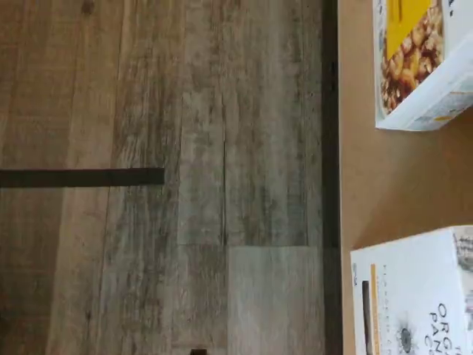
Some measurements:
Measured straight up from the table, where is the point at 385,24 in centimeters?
Its height is 4.0 centimeters.
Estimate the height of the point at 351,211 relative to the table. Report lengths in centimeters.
Its height is 0.0 centimeters.
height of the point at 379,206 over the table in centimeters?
It's 0.0 centimeters up.
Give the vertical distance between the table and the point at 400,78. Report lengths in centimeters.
Its height is 6.6 centimeters.
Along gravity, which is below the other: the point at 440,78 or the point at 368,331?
The point at 368,331 is lower.
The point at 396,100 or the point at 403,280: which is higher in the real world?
The point at 403,280 is higher.
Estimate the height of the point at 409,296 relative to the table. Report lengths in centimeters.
Its height is 12.7 centimeters.
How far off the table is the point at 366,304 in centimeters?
Its height is 4.5 centimeters.
